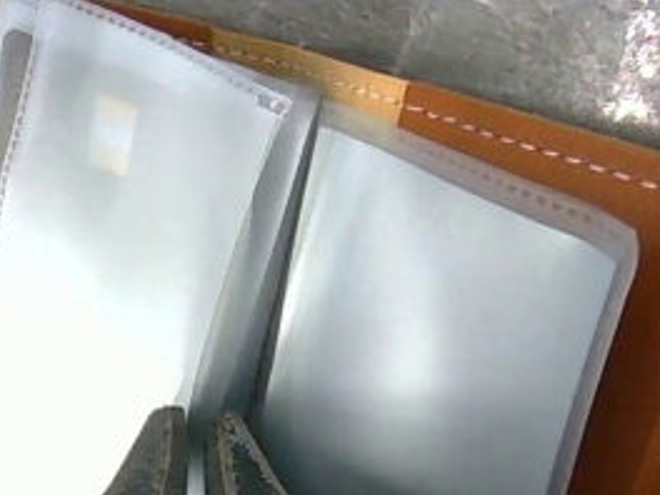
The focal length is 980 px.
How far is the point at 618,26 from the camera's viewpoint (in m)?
0.120

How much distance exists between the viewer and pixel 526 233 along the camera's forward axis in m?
0.111

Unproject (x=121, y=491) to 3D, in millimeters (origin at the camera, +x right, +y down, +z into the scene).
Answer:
(-23, 27, 105)

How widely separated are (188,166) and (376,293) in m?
0.037

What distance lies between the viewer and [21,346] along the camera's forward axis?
0.541 ft

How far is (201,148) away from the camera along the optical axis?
0.470 feet

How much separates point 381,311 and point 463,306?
0.012 meters

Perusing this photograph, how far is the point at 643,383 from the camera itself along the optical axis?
0.381 ft

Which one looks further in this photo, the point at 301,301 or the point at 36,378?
the point at 36,378

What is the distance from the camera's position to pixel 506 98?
5.05 inches

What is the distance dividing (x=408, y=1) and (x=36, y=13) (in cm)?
6.0

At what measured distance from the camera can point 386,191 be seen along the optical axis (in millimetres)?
124

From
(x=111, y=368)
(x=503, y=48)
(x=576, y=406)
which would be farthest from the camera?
(x=111, y=368)

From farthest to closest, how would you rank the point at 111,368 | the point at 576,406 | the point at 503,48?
the point at 111,368, the point at 503,48, the point at 576,406

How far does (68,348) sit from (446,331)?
7.3 cm

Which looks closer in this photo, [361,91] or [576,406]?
[576,406]

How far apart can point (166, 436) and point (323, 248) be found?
3.2cm

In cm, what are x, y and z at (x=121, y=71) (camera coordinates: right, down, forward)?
(-3.2, -2.7, 15.1)

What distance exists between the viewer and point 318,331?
0.433ft

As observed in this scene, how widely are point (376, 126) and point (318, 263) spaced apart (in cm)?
2.0

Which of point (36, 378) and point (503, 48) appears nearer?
point (503, 48)

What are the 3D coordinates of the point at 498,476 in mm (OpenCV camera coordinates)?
(19, 26, 112)

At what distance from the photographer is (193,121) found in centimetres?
14.4
